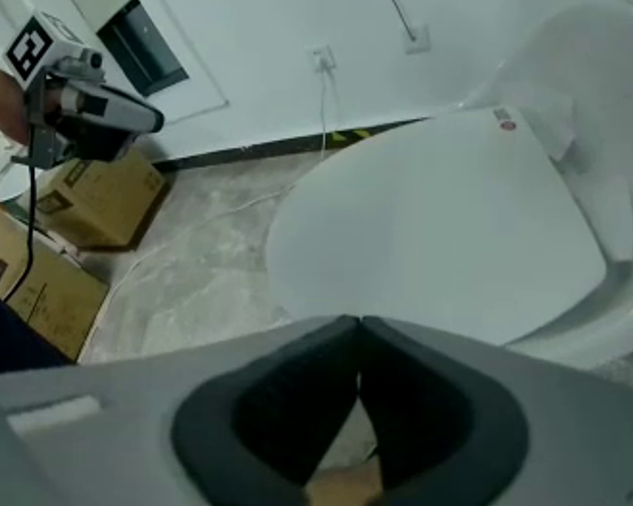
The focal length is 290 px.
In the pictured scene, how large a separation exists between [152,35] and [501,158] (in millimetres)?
2044

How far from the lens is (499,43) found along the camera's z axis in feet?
2.089

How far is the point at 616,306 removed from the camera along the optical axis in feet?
0.615

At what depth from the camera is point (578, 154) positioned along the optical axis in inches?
10.57

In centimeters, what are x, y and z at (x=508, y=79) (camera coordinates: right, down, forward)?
(30.6, -26.2, 34.2)

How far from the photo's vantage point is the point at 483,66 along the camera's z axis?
726mm

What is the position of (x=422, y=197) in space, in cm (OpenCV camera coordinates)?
(14.2, -7.1, 37.0)

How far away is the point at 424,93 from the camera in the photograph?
0.894 meters

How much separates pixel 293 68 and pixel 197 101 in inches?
22.43

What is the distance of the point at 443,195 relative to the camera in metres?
0.352

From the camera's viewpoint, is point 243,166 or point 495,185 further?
point 243,166

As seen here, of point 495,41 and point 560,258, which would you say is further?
point 495,41

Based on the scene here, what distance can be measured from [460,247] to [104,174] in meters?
1.657

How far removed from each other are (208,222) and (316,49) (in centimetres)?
90.6

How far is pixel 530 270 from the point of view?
0.256 metres

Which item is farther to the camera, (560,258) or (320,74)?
(320,74)

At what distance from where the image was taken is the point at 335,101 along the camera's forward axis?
1.042 m

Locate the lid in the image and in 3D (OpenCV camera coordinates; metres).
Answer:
(435,222), at (0.146, -0.034, 0.340)
